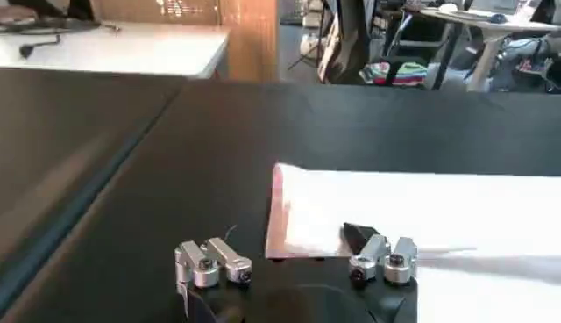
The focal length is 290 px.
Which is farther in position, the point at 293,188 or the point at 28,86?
the point at 28,86

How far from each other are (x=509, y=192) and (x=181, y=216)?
31.3 centimetres

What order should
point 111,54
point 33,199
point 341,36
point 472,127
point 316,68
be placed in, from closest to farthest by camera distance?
point 33,199
point 472,127
point 111,54
point 341,36
point 316,68

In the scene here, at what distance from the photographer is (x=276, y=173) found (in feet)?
0.977

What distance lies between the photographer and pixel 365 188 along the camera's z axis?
282mm

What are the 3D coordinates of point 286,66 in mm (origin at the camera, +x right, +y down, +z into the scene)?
(95, -1157, 3501)

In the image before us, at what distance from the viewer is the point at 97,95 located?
455 mm

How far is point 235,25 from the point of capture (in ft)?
3.633

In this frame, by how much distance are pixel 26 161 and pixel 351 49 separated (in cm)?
147.5

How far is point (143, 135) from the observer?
358mm

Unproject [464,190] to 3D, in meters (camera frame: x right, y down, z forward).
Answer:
(0.184, 0.028, 0.284)

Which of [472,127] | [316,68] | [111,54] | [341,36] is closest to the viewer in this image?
[472,127]

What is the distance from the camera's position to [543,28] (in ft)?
4.605

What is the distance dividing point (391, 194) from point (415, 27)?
161.31 inches

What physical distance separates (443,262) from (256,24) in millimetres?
978

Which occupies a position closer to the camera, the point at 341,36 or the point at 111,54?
the point at 111,54

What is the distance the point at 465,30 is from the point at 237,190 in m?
3.439

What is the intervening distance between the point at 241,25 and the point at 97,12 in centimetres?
63.3

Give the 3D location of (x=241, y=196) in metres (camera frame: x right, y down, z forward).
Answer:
(-0.035, 0.032, 0.272)

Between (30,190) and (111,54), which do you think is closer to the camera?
(30,190)

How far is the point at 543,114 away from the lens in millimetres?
471

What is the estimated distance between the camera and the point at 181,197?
267mm

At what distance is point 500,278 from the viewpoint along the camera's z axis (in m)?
0.201
